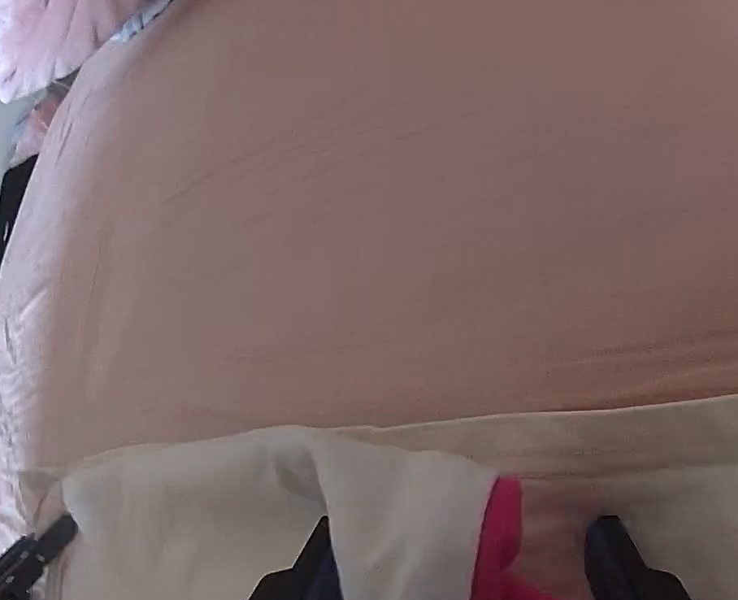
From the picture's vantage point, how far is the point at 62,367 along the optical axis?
0.381 m

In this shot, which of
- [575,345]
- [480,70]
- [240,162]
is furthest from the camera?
[240,162]

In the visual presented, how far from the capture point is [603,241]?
123mm

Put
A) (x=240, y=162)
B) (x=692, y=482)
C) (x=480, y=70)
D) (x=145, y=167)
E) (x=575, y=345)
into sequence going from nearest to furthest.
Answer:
(x=692, y=482), (x=575, y=345), (x=480, y=70), (x=240, y=162), (x=145, y=167)

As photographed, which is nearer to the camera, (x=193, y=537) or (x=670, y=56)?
(x=670, y=56)

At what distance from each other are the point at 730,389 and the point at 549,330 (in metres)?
0.049

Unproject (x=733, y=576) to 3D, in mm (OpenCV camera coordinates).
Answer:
(77, 57, 75)

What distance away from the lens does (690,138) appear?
115mm

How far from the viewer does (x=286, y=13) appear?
0.994 feet

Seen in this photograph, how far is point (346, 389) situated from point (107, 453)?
199 millimetres

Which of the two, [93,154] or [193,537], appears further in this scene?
[93,154]

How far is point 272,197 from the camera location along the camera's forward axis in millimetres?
225

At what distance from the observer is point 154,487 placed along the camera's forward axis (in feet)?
0.648

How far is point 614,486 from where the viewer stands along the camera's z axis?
0.099 meters

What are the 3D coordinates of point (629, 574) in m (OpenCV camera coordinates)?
(0.047, 0.050, 0.074)

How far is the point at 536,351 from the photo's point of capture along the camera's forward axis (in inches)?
4.94

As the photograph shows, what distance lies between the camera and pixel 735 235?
0.328 ft

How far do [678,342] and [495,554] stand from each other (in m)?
0.066

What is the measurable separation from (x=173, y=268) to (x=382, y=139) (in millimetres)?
146

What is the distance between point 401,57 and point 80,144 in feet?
2.034

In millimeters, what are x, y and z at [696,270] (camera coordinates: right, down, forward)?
(78, -10, 104)

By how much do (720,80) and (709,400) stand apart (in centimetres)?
9.8

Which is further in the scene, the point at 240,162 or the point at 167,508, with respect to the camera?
the point at 240,162
